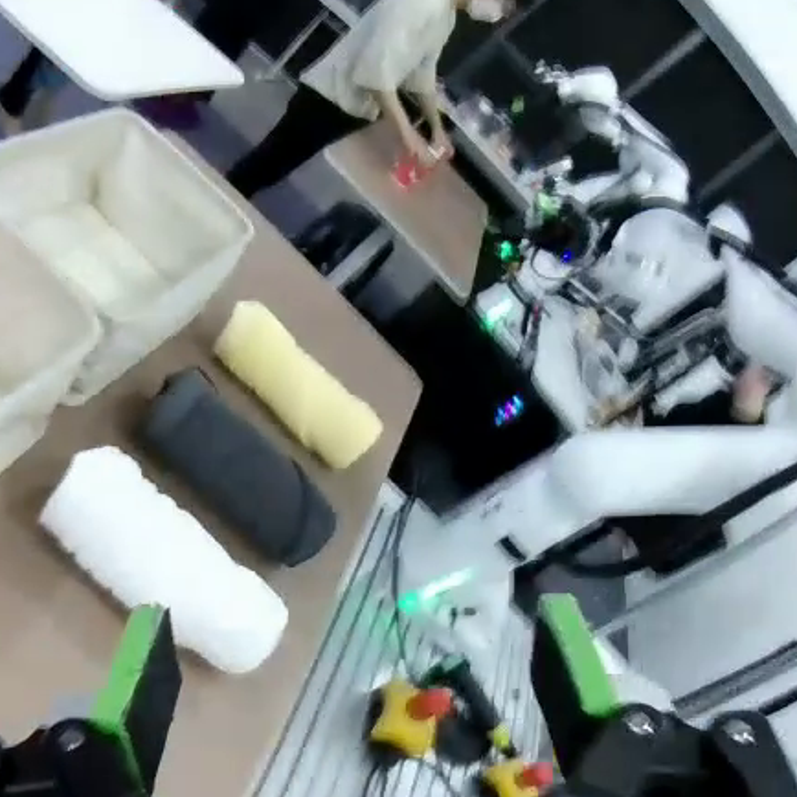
1. Find the true width of the yellow towel near (x=333, y=423). Answer in a sentence.
Side to side, the width of the yellow towel near (x=333, y=423) is about 0.072 meters.
2. How long is the yellow towel near (x=333, y=423) in reality? Answer in a sentence.
The real-world length of the yellow towel near (x=333, y=423) comes to approximately 0.212 meters.
3. Does the dark grey towel near (x=256, y=487) surpass 0.033 meters in width? Return a boolean.
True
